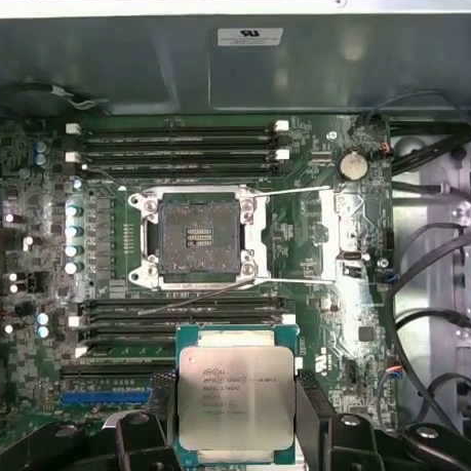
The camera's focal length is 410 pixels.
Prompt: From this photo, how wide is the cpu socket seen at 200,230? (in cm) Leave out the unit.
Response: 8.7

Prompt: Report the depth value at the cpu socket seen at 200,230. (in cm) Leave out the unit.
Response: 29.7

